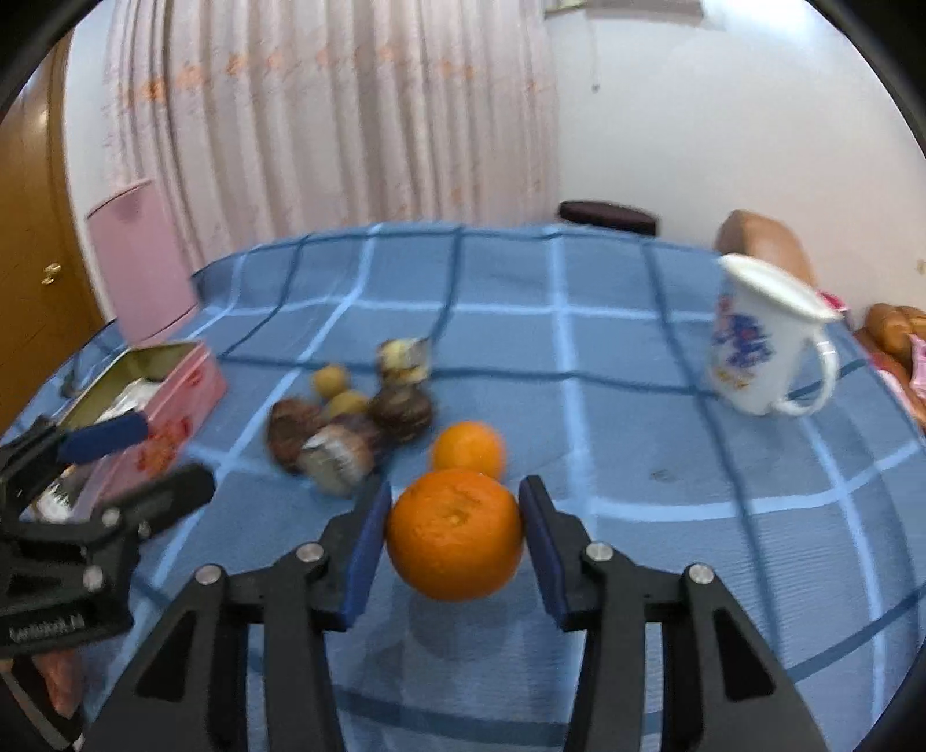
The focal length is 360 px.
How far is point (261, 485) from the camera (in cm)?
18.0
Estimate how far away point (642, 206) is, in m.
1.88
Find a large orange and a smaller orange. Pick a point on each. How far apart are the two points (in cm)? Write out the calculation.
Large orange: pixel (455, 533), depth ≈ 9.7 cm
Smaller orange: pixel (467, 450), depth ≈ 15.9 cm
Difference across the image ≈ 1.6 cm
Depth difference = 15.9 - 9.7 = 6.2 cm
Distance = √(difference across the image² + depth difference²) = √(1.6² + 6.2²) = 6.4 cm
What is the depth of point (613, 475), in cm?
16.9
